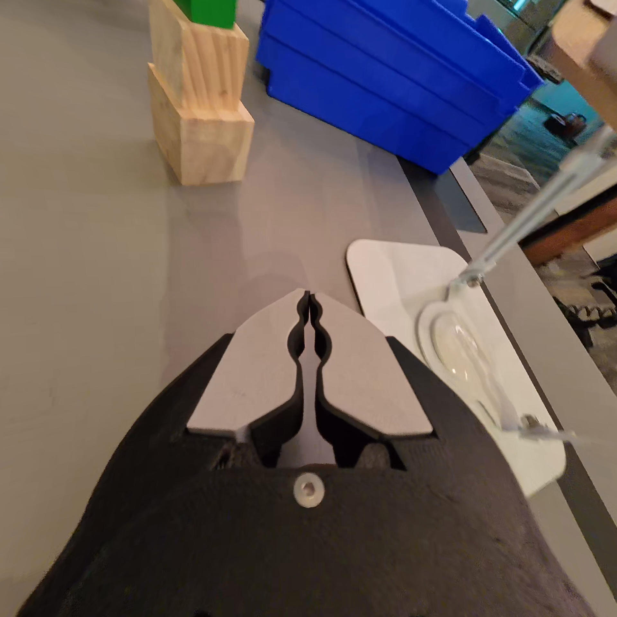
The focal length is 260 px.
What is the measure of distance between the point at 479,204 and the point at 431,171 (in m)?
0.10

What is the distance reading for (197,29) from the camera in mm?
131

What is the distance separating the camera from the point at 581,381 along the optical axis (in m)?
0.29

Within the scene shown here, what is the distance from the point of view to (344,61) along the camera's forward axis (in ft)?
0.86

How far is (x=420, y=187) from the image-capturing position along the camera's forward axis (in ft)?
1.13

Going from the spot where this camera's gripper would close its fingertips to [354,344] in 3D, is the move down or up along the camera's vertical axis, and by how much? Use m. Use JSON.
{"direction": "down", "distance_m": 0.020}

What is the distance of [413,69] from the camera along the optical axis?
267 mm

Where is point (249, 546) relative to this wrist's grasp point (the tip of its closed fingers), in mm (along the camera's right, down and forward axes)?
(-10, 47, -102)

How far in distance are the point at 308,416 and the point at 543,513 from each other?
0.20 metres

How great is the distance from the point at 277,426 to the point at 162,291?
4.85 inches

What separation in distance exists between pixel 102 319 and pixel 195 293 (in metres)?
0.05

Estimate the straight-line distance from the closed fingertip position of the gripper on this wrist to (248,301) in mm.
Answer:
50

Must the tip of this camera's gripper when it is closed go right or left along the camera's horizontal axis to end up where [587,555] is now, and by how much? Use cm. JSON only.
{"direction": "right", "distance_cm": 20.2}

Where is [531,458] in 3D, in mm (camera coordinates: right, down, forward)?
(175, 118, 203)

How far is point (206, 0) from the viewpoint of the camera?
12.7cm

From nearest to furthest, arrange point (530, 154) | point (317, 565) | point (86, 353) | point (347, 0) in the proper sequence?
point (317, 565) < point (86, 353) < point (347, 0) < point (530, 154)

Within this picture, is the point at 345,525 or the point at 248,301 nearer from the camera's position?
the point at 345,525

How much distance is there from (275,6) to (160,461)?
1.134 feet

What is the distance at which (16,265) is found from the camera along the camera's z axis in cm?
13.1

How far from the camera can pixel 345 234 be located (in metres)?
0.24

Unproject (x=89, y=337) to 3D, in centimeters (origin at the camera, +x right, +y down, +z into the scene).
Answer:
(-11.0, 1.5, 13.0)

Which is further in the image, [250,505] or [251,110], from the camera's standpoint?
[251,110]

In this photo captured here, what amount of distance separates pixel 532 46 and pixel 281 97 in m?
1.15

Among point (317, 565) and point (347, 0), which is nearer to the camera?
point (317, 565)

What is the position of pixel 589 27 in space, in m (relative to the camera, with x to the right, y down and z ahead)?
(0.150, -0.150, 0.139)

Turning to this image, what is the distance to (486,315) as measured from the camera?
265 millimetres

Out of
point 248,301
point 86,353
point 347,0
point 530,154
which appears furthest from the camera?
point 530,154
